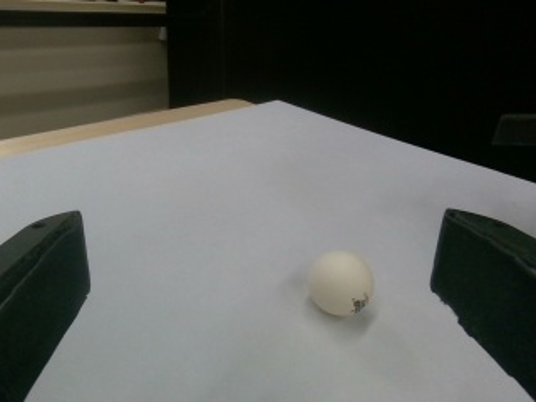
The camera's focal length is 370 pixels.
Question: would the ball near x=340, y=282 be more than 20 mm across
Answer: Yes

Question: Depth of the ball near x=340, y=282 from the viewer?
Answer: Looks like 210 mm.

